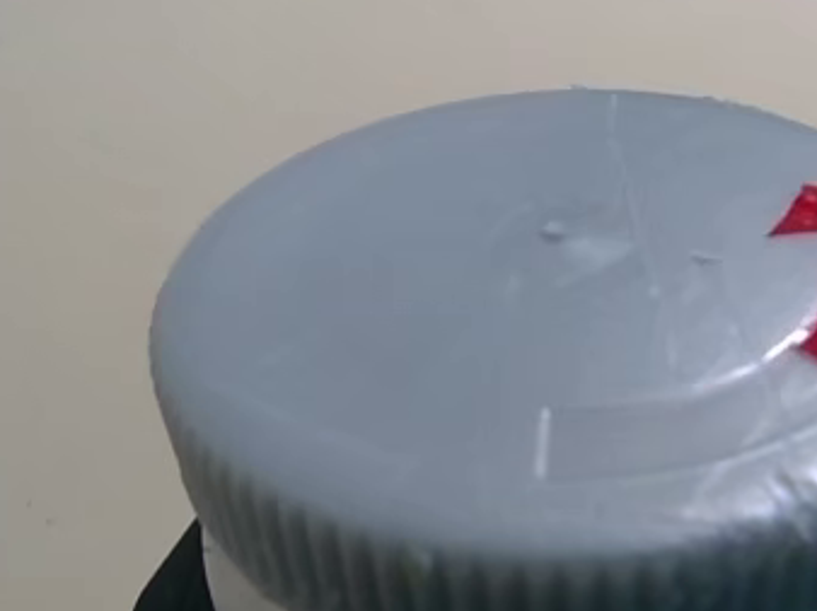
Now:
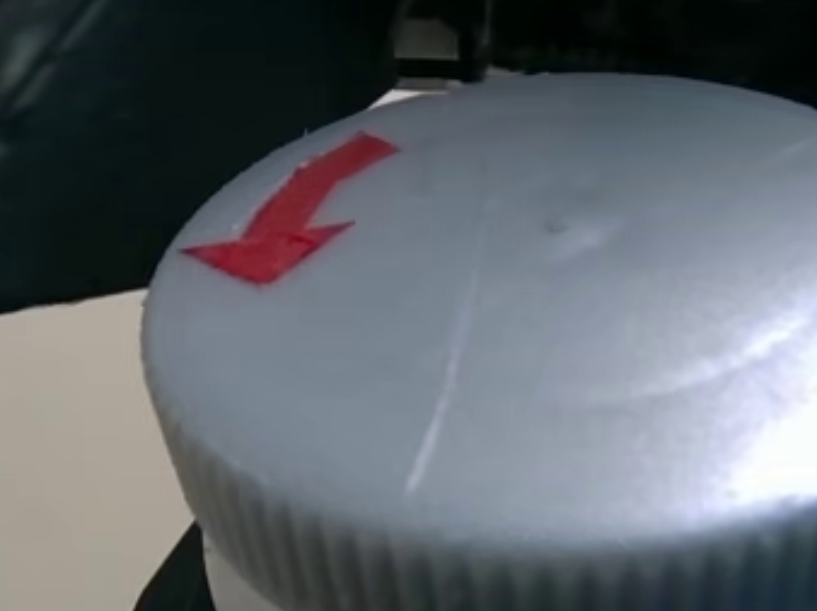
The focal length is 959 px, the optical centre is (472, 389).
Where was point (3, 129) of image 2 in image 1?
moved
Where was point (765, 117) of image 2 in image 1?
moved
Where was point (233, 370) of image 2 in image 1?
moved
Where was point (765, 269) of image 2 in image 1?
moved
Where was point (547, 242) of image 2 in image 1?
moved
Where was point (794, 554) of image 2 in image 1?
on the gripper
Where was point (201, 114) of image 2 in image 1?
out of view
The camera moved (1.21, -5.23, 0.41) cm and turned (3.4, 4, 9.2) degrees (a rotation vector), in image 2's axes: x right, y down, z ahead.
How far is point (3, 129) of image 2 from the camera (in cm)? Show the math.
In image 1: it moved, so can't triangulate
Estimated depth ≈ 7.9 cm
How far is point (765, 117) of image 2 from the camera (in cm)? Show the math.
In image 1: it moved, so can't triangulate
Estimated depth ≈ 8.4 cm
